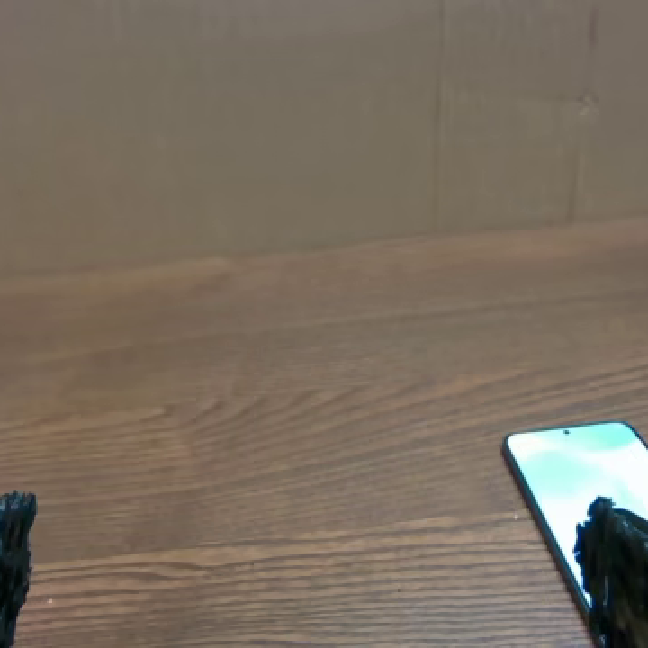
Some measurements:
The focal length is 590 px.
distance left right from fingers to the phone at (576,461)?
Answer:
14cm right
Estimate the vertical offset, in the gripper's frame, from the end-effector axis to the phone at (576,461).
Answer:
13cm down
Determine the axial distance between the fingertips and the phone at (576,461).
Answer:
18cm
